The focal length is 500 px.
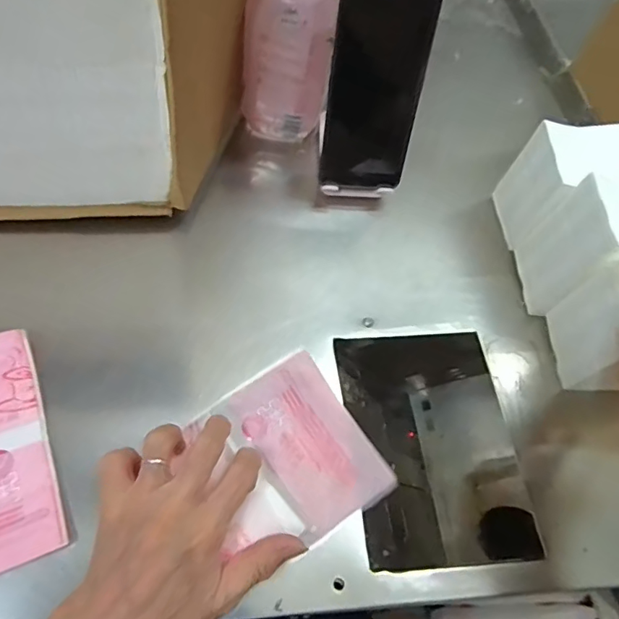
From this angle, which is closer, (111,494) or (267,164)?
(111,494)

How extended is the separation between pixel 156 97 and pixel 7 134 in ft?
0.393

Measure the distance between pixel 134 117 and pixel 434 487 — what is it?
45.6 centimetres

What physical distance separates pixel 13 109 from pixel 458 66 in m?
0.489

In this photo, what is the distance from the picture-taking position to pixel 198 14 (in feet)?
1.073

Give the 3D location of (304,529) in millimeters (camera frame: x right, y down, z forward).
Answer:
(-4, 147, 335)

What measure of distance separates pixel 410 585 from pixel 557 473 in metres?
0.144

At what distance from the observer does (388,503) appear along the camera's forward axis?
44.1 centimetres

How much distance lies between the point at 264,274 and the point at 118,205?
0.476ft

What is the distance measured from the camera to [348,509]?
1.171ft

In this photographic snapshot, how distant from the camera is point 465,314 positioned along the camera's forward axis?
0.451 metres

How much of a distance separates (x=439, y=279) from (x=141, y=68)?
296 mm

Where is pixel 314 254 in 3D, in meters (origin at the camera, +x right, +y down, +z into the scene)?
(0.003, -0.050, 0.465)

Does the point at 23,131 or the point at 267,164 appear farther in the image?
the point at 267,164

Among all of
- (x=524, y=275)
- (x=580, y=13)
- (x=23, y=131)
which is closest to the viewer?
(x=23, y=131)

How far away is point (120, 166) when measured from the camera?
0.405m

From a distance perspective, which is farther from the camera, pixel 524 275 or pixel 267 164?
pixel 267 164

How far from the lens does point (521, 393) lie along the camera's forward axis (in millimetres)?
421

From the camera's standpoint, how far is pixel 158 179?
418 mm

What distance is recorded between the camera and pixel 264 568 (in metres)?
0.302

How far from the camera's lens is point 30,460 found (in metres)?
0.325

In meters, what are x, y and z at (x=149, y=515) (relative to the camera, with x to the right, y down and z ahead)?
(-0.097, 0.124, 0.291)

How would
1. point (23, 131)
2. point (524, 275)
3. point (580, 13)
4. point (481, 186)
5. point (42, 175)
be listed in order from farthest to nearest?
1. point (580, 13)
2. point (481, 186)
3. point (524, 275)
4. point (42, 175)
5. point (23, 131)
